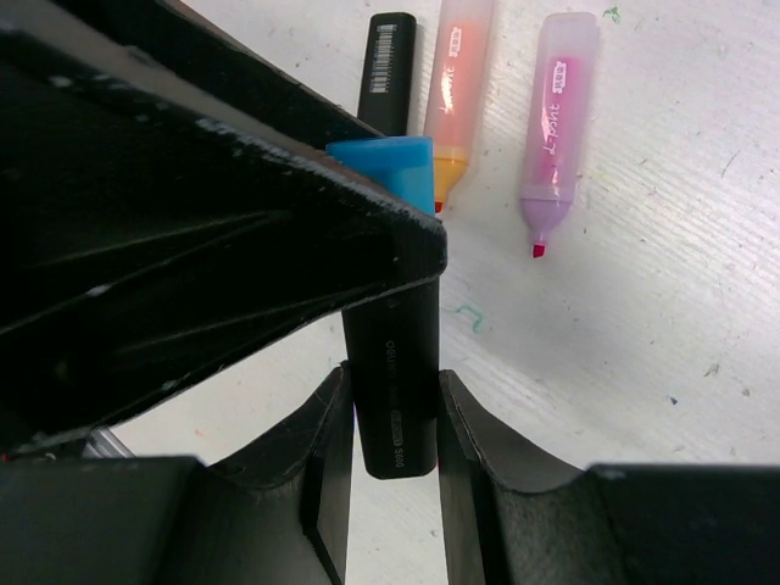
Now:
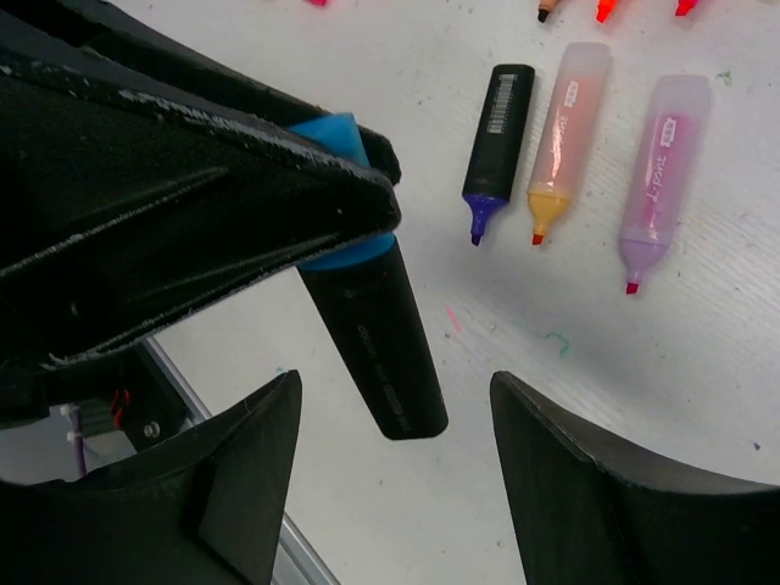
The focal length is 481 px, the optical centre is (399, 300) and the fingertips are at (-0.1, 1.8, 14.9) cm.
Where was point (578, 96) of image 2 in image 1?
[462, 44]
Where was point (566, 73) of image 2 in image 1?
[447, 19]
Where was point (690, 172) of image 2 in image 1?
[586, 120]
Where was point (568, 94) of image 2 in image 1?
[452, 42]
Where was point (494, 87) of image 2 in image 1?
[373, 40]
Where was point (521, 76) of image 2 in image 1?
[400, 25]
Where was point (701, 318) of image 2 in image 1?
[610, 275]
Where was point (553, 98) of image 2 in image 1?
[438, 48]
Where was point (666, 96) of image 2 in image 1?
[554, 38]
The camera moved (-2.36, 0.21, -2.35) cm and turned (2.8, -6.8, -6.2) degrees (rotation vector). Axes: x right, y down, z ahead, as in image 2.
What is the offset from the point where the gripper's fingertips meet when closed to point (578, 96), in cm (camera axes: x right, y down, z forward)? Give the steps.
In image 1: (462, 44)
Lens distortion: small
Without the rotation = (462, 44) rotated by (-2.8, 6.8, 6.2) degrees = (545, 79)
Disparity in x = 545 − 578 = -33 px
Pixels from centre = 545 − 399 = 146 px
Depth = (focal length × move right − pixels from centre × move ahead) ÷ disparity = (481 × (-2.36) − 146 × (-2.35)) ÷ (-33) = (-1135.16 − (-343.1)) ÷ (-33) = -792.06 ÷ (-33) = 24.0 cm
Right of the camera = (x − centre x) × depth ÷ focal length = (578 − 399) × 24.0 ÷ 481 = 8.9 cm
Down from the camera = (y − centre y) × depth ÷ focal length = (96 − 300) × 24.0 ÷ 481 = -10.2 cm
From the fingertips = (right, down, depth) − fingertips = (8.9, -10.2, 24.0) − (-0.1, 1.8, 14.9) = (9.0, -12.0, 9.1) cm
Would closing now pinch that exact spot? no
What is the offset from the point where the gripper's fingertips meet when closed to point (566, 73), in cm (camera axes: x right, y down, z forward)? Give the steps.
In image 1: (447, 19)
Lens distortion: small
Without the rotation = (447, 19) rotated by (-2.8, 6.8, 6.2) degrees = (532, 54)
Disparity in x = 532 − 566 = -34 px
Pixels from centre = 532 − 399 = 133 px
Depth = (focal length × move right − pixels from centre × move ahead) ÷ disparity = (481 × (-2.36) − 133 × (-2.35)) ÷ (-34) = (-1135.16 − (-312.55)) ÷ (-34) = -822.61 ÷ (-34) = 24.2 cm
Right of the camera = (x − centre x) × depth ÷ focal length = (566 − 399) × 24.2 ÷ 481 = 8.4 cm
Down from the camera = (y − centre y) × depth ÷ focal length = (73 − 300) × 24.2 ÷ 481 = -11.4 cm
From the fingertips = (right, down, depth) − fingertips = (8.4, -11.4, 24.2) − (-0.1, 1.8, 14.9) = (8.5, -13.2, 9.3) cm
Would closing now pinch that exact spot? no
